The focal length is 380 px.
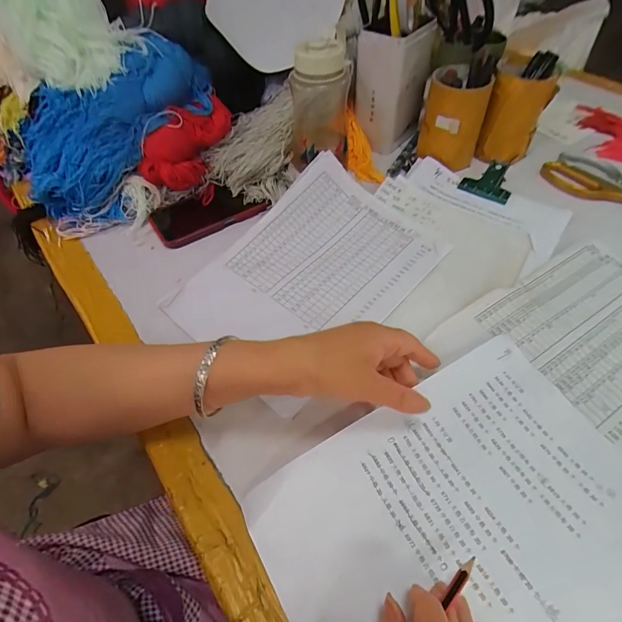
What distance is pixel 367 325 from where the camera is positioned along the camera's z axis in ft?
1.03

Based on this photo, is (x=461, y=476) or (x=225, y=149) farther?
(x=225, y=149)

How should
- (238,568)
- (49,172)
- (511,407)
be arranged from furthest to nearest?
(49,172) → (511,407) → (238,568)

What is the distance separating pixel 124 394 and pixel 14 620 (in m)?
0.15

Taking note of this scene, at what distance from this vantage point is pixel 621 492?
30.5 centimetres

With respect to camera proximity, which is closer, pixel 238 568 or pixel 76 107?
pixel 238 568

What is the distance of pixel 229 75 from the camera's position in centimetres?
59.0

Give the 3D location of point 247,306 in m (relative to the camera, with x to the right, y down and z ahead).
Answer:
(-0.075, -0.005, 0.447)

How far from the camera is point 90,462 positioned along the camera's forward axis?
95.9 centimetres

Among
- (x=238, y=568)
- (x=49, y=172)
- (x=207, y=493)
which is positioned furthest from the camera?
(x=49, y=172)

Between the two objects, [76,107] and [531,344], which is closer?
[531,344]

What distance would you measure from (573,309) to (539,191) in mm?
213

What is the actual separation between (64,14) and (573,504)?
749 mm

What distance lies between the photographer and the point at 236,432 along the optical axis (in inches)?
13.79

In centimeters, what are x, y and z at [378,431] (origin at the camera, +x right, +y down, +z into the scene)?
(5.9, 10.5, 33.3)

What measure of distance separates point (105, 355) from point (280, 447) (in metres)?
0.17

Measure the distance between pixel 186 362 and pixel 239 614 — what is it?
0.600 ft

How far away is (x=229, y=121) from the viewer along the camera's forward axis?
1.815ft

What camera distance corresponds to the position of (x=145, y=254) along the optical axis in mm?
493

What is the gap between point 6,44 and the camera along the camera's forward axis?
0.49 meters

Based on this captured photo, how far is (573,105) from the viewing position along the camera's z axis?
2.276 ft

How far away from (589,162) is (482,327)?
15.08 inches

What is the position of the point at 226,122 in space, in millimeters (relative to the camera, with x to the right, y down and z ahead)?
(-123, -274, 552)
